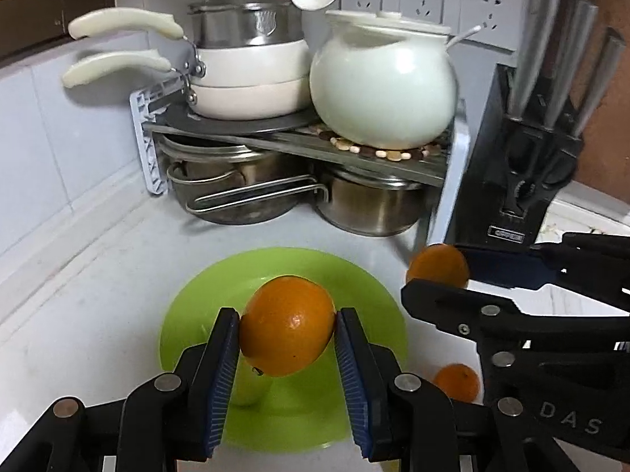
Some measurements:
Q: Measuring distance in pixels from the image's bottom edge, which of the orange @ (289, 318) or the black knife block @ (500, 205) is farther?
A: The black knife block
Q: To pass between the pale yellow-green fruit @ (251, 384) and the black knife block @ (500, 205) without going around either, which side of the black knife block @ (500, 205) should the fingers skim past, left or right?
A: Left
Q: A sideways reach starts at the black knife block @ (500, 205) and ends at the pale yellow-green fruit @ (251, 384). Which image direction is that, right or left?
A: Left
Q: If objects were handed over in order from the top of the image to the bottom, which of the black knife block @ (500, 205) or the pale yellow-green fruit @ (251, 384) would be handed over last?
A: The pale yellow-green fruit
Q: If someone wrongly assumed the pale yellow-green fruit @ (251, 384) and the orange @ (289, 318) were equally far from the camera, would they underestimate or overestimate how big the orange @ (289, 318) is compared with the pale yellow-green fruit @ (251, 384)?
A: Overestimate
